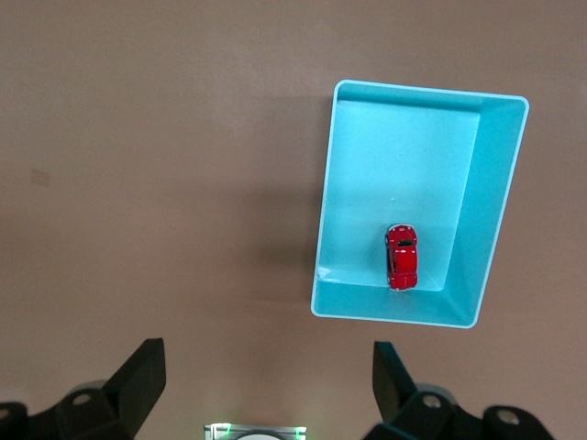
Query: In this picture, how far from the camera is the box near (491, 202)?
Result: About 0.493 m
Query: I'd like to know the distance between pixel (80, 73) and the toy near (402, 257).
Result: About 0.561 m
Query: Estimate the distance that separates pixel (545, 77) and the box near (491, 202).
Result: About 0.212 m
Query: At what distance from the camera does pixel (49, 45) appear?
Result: About 0.517 m
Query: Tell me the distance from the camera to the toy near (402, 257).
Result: About 0.550 m
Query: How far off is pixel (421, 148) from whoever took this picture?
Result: About 0.548 m
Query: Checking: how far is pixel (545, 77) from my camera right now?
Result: About 0.521 m
